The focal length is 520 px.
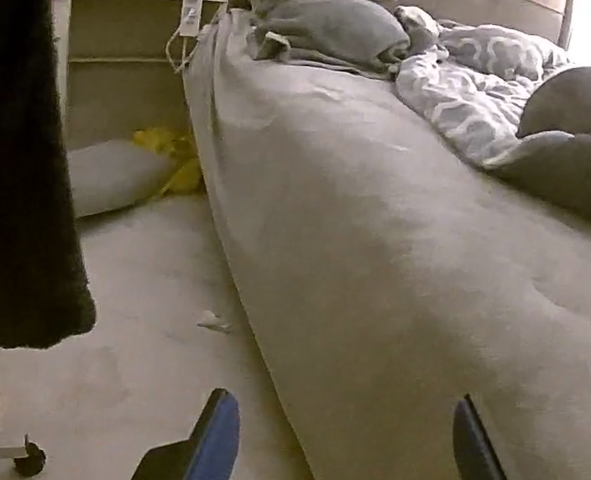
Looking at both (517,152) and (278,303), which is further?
(278,303)

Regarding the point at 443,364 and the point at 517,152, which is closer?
the point at 443,364

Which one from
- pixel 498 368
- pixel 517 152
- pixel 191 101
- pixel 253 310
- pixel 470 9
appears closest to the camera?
pixel 498 368

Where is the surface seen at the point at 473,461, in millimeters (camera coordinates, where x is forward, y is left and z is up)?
(94, -36, -45)

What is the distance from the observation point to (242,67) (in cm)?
117.0

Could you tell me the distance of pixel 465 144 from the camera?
2.339 feet

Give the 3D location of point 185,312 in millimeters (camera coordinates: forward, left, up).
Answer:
(995, 219, -140)

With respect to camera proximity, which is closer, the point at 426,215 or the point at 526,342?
the point at 526,342

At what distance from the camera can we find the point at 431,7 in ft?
5.628

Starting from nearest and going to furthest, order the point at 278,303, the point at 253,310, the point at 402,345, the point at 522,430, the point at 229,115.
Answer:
the point at 522,430 → the point at 402,345 → the point at 278,303 → the point at 253,310 → the point at 229,115

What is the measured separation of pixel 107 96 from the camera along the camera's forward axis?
1.588 meters

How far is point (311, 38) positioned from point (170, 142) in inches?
23.20

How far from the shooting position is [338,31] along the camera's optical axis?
118.8 centimetres

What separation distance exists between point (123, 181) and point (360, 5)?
0.762 meters

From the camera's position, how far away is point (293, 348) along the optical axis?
27.18 inches

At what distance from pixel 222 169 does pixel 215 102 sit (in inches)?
8.72

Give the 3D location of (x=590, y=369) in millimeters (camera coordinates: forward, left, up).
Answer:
(331, -219, -95)

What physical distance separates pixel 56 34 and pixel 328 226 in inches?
45.24

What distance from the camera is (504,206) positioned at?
1.874ft

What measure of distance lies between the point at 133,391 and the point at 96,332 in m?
0.165

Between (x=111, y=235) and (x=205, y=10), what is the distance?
74.8 centimetres

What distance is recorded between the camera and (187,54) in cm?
148.7

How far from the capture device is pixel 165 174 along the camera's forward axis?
1.414 metres
